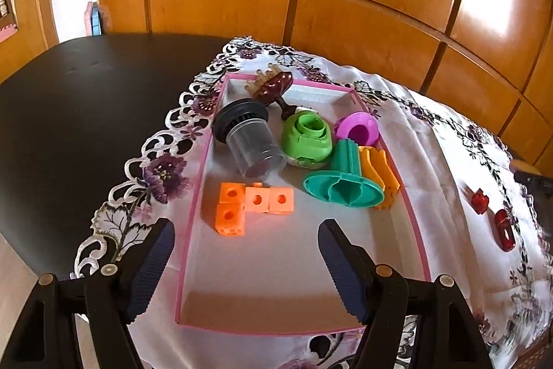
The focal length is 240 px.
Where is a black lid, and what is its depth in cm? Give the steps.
Position in the image: (244, 109)
Edges: (213, 130), (262, 104)
Apparent span = sqrt((262 - 213)^2 + (130 - 104)^2) = 55 px
Physical span ≈ 5.4 cm
Distance = focal length * physical span / apparent span = 240 * 5.4 / 55 = 23.6 cm
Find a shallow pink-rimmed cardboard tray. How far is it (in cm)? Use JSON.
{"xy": [263, 282], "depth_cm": 16.0}
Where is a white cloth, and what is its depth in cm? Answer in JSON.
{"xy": [444, 157], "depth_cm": 28.8}
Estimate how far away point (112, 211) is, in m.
0.192
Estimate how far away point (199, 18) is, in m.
0.525
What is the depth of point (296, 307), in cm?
14.7
